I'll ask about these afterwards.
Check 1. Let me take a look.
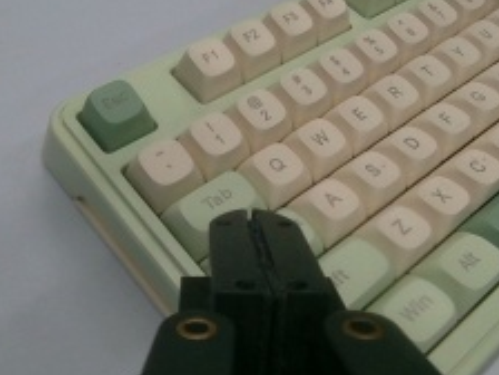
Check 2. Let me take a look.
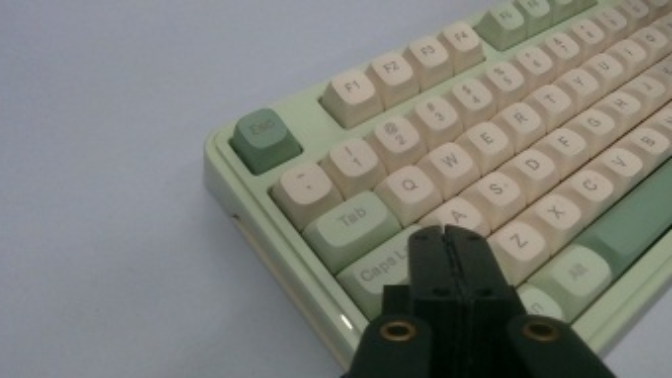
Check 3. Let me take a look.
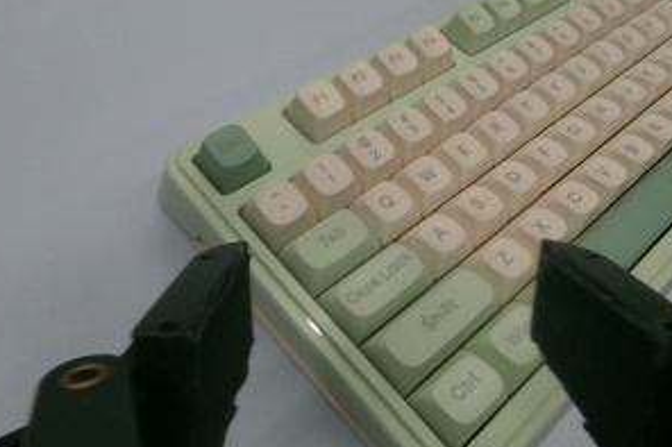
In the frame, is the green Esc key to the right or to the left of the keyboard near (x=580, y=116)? left
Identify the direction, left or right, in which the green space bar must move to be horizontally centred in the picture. left
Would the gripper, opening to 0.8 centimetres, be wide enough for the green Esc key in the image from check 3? no
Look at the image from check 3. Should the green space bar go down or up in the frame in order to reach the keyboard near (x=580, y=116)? up
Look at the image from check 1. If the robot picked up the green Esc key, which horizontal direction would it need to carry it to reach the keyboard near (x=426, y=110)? right
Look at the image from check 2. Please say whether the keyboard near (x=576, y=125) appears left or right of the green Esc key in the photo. right
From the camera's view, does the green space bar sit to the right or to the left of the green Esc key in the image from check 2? right
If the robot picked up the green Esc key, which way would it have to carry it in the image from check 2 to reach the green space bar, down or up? down
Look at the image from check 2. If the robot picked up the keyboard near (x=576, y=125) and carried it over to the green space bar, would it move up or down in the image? down
